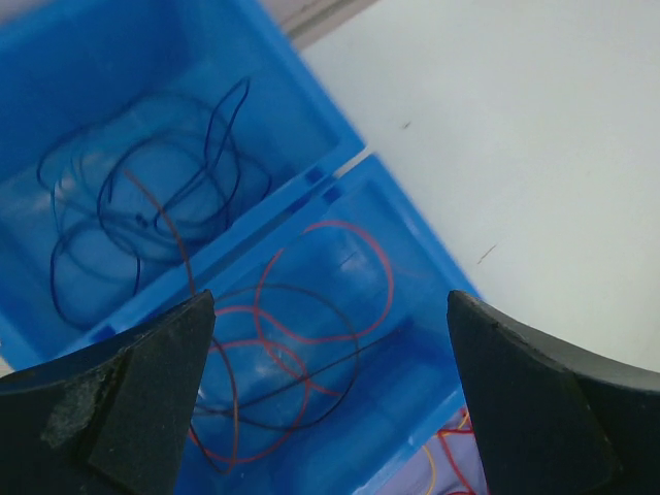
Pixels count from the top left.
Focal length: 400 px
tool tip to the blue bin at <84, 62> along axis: 6.0 inches
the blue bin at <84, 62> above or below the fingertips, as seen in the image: above
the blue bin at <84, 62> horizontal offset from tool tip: 5.6 inches to the left
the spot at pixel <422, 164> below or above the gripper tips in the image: above
